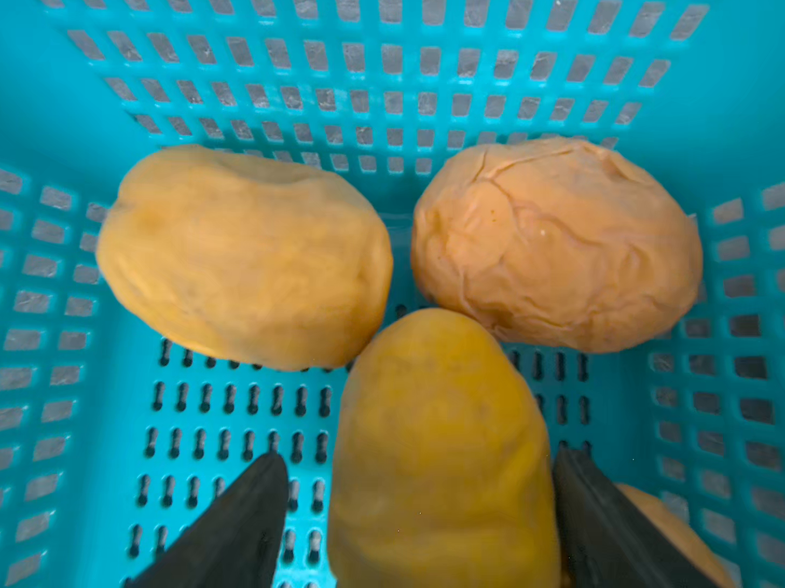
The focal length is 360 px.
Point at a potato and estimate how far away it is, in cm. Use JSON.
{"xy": [557, 247], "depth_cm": 9.6}
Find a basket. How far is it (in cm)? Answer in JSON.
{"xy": [751, 64], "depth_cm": 8.9}
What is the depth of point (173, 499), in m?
0.129
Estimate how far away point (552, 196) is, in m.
0.096
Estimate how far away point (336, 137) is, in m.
0.124
